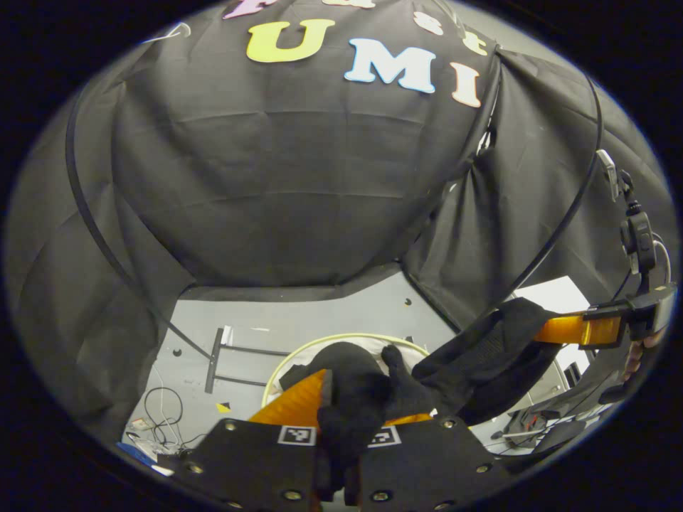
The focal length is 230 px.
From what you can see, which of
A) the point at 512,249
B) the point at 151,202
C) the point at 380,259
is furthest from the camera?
the point at 380,259

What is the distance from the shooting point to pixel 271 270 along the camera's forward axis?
106.8 cm

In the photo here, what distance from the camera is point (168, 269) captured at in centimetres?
86.8

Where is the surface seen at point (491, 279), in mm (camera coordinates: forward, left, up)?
(962, -760, -135)

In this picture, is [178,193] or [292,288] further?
[292,288]

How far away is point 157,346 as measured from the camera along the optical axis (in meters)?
0.745

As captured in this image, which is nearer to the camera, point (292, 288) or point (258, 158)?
point (258, 158)

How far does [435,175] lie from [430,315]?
79.4cm

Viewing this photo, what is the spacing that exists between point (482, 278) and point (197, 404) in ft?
4.920

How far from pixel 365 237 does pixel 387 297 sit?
376mm

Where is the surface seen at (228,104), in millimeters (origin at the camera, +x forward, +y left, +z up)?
(539, 389, 596)

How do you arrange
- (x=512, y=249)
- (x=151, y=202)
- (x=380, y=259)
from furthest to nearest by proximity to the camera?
(x=380, y=259)
(x=512, y=249)
(x=151, y=202)

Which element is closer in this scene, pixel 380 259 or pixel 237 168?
pixel 237 168

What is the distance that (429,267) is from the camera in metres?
1.187

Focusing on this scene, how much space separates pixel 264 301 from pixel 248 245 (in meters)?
0.320

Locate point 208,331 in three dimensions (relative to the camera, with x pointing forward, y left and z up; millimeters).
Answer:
(861, 613, -395)

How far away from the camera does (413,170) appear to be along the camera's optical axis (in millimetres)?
885

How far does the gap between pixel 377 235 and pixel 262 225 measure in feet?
1.766

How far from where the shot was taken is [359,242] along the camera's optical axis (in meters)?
1.082

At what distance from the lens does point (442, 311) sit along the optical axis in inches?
43.11

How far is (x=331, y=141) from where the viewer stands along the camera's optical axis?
2.429 feet

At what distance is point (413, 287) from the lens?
1229 mm

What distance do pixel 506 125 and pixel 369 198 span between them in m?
0.907
